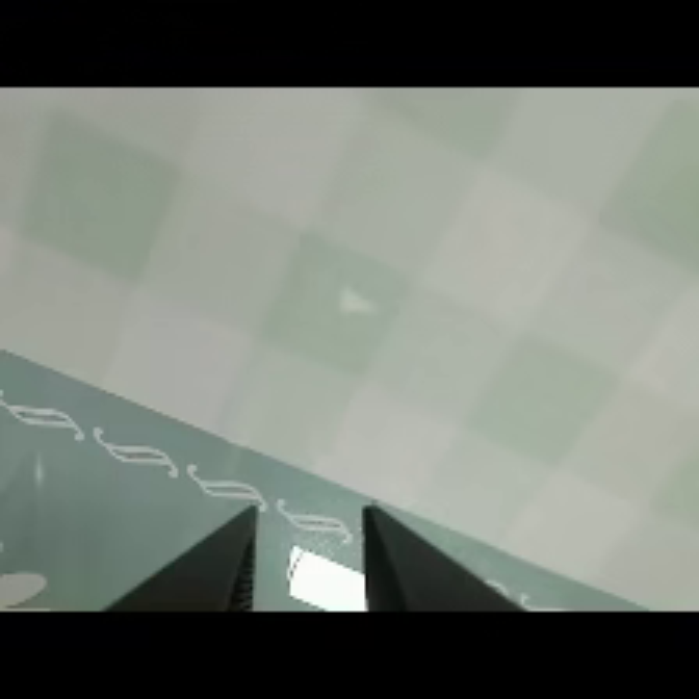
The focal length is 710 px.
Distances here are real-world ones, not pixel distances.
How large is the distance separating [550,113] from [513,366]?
0.266 feet

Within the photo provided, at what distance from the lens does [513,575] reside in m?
0.286

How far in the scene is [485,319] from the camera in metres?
0.238

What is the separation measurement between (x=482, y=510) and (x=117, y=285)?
0.156 meters

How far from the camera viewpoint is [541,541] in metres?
0.278

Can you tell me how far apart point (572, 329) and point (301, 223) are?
0.098 meters

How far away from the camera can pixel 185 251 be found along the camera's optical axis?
0.745 ft

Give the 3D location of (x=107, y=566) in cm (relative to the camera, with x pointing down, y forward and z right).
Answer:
(7.0, 28.2, -7.7)

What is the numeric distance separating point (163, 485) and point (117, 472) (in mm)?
18

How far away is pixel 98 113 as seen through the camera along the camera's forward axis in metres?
0.208

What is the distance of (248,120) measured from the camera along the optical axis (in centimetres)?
21.0

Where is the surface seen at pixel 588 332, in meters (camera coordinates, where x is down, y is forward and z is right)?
(-0.019, 0.240, 0.096)

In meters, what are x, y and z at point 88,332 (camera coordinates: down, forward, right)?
(-0.019, 0.240, -0.072)

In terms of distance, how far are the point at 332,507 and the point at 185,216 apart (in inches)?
4.70

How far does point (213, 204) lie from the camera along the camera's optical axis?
0.724 feet

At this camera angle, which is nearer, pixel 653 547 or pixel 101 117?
pixel 101 117

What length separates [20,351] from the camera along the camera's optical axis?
0.794 ft

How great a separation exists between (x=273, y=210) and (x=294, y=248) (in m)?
0.014

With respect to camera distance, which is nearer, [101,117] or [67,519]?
[101,117]

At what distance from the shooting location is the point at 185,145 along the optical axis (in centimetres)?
21.2
